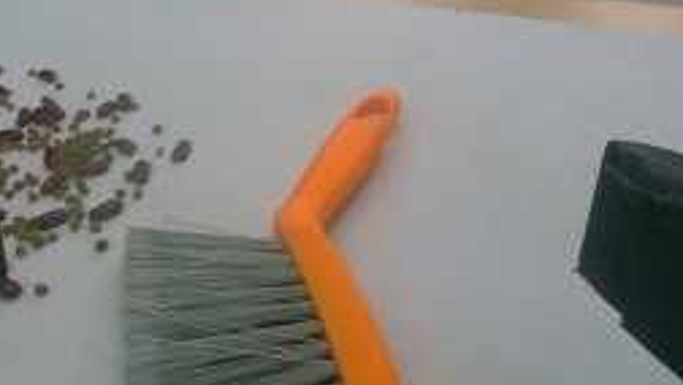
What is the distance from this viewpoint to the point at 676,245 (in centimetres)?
7.4

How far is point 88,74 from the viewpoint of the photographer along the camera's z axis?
350 millimetres

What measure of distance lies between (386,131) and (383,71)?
0.271 ft

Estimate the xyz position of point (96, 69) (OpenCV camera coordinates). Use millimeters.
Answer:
(-156, -79, 354)

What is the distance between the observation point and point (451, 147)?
11.50 inches

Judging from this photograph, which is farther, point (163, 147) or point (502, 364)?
point (163, 147)

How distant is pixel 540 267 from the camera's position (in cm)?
23.4

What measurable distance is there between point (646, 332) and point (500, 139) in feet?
0.742

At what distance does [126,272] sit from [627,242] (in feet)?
0.612

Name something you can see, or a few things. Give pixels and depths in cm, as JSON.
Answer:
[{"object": "brush", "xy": [340, 291], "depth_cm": 19.9}, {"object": "beans", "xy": [50, 158], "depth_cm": 27.6}]

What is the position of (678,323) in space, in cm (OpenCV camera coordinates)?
(3.8, 1.5, 7.5)

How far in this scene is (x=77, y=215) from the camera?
24.5 centimetres

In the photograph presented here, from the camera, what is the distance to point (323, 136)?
298mm

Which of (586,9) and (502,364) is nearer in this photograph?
(502,364)

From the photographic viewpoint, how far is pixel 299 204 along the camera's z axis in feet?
0.775

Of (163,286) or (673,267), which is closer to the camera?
(673,267)

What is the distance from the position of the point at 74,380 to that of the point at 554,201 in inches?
7.89

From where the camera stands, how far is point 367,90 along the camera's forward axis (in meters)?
0.335
